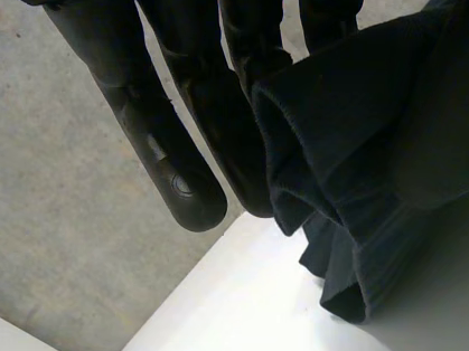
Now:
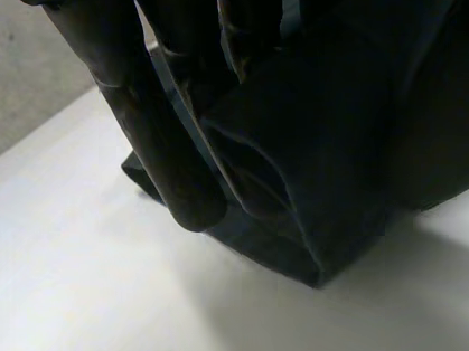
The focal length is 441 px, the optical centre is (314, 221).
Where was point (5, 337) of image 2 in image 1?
out of view
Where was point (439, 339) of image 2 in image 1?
out of view
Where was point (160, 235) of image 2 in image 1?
out of view
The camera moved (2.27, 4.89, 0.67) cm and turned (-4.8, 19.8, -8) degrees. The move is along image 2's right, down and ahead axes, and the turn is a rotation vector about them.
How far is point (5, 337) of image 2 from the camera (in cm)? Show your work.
In image 1: out of view, so can't triangulate
Depth ≈ 23.2 cm
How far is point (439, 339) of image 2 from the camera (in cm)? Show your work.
In image 1: out of view, so can't triangulate
Depth ≈ 13.2 cm
